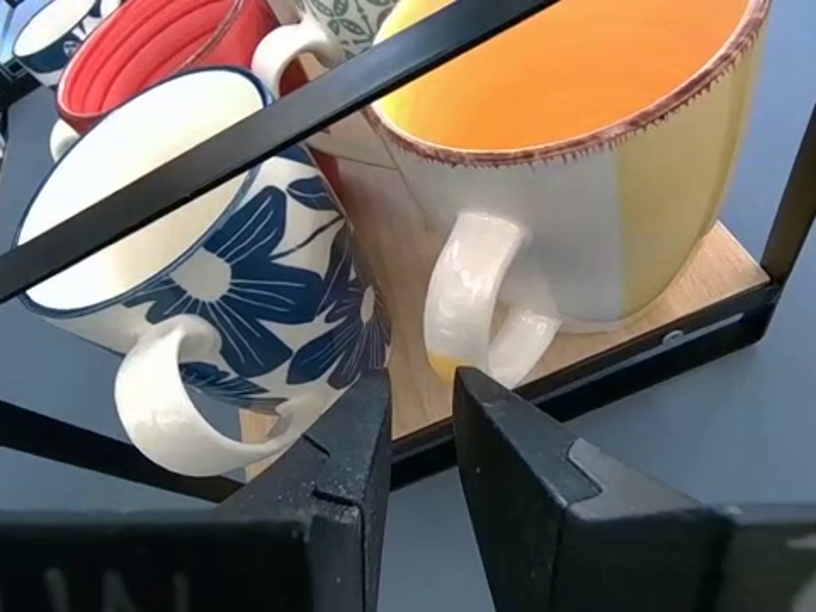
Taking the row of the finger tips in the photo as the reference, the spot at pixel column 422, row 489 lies below it.
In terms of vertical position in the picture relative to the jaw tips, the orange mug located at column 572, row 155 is further up.
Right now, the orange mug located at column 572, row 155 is 0.066m from the gripper tips.
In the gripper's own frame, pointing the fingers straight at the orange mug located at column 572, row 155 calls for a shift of 0.033m right and 0.044m up.
